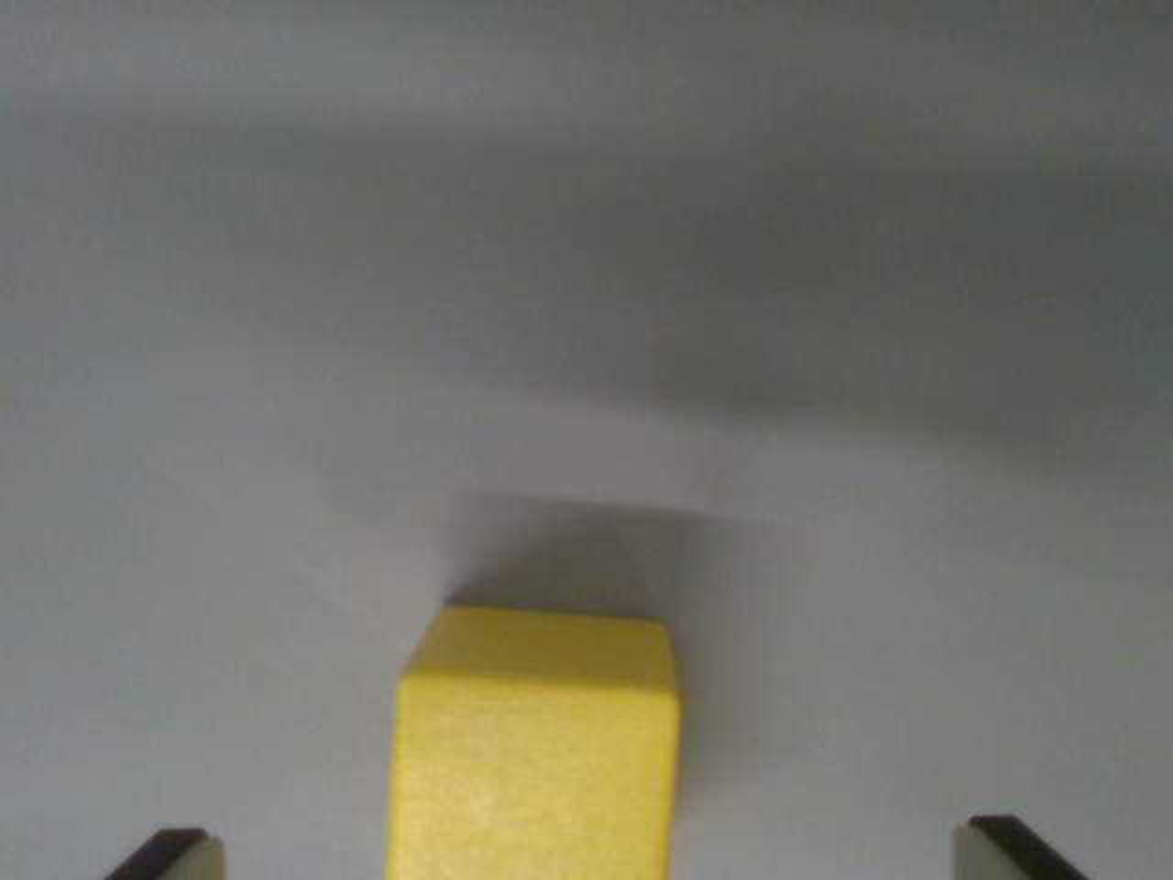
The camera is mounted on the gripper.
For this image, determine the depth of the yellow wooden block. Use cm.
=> 17.1
